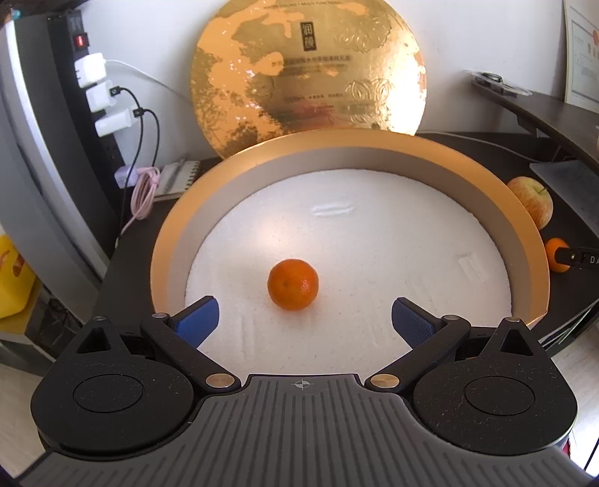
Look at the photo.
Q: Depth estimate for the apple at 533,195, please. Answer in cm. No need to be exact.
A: It's about 26cm away.
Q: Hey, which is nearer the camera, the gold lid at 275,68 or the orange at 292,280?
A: The orange is in front.
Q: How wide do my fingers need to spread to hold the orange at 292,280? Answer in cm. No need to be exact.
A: Maybe 4cm.
